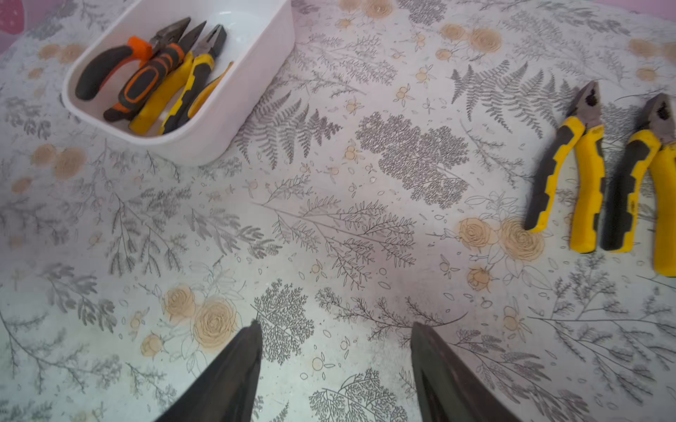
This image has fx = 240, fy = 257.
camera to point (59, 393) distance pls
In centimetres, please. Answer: 20.4 cm
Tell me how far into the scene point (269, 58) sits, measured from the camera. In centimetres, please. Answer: 26.5 cm
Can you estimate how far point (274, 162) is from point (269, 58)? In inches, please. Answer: 4.3 in
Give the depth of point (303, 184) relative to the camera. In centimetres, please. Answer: 25.2 cm
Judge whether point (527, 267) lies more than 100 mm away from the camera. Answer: yes
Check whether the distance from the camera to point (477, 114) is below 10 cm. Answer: no
